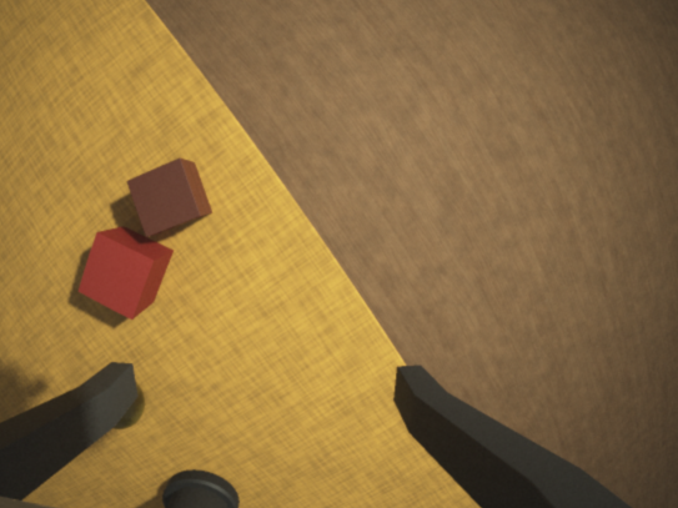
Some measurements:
**To point the jaws dead-on at the block located at <169, 196>, how much should they move horizontally and vertically in the gripper's own frame? No need to be exact. Reply in plain English.**
0.09 metres left and 0.06 metres up.

**Tell me the along-axis distance from the gripper's tips to the block located at <169, 196>. No need to be exact. Reply in plain English.**
I'd say 0.19 metres.

**fingertips to the block located at <125, 271>, full move in tool frame pls
No need to be exact. Reply in plain English.**
Move 0.13 metres left, 0.00 metres up and 0.18 metres forward.

